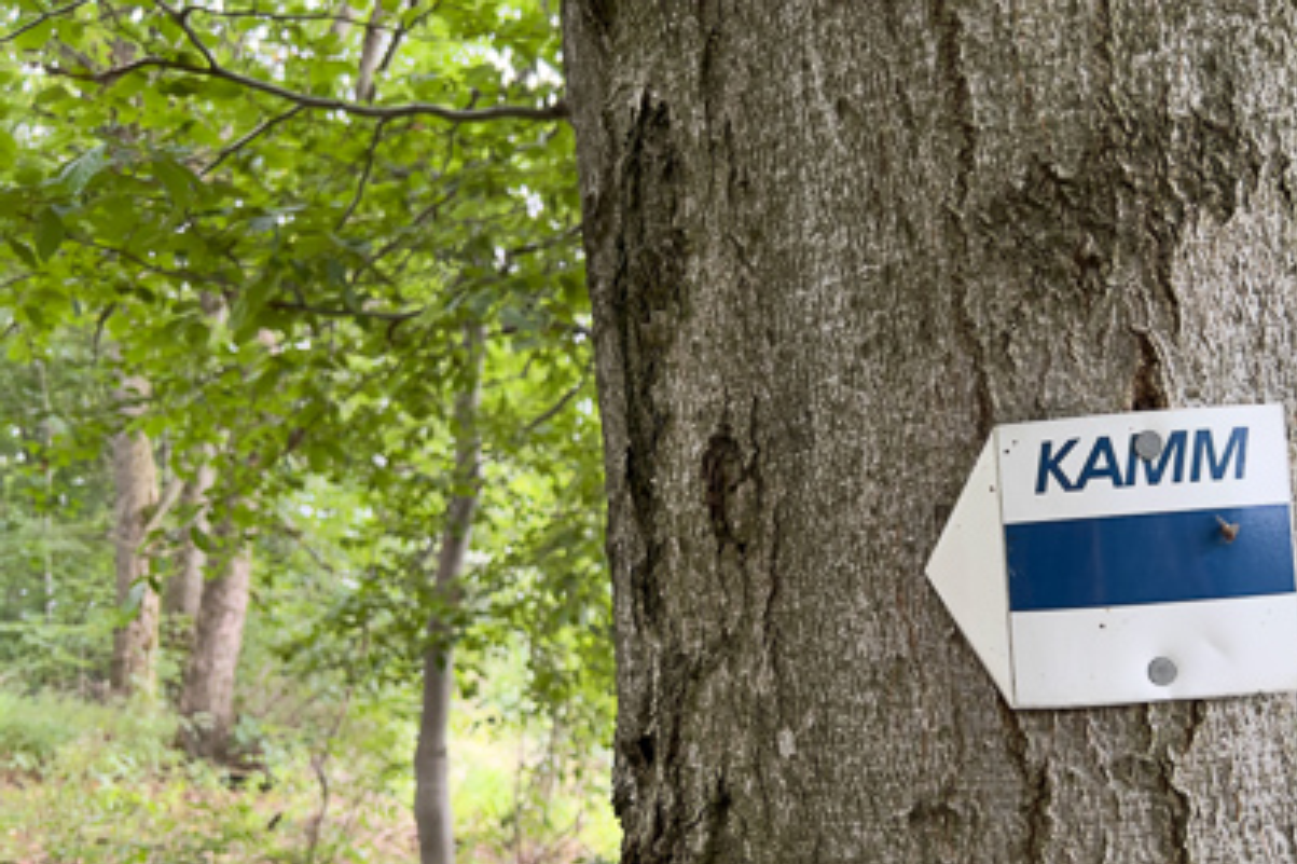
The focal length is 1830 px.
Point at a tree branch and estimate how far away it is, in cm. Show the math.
Position in the image: (312, 101)
Edges: (46, 69), (564, 114)
Size in the image = sqrt((564 - 46)**2 + (114 - 69)**2) = 520 px
Physical size ~ 93.8 cm
Distance = focal length * physical size / size in the image = 1830 * 93.8 / 520 = 330.1 cm
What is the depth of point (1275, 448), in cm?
122.4
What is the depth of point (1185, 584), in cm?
121.5
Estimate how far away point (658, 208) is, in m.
1.347
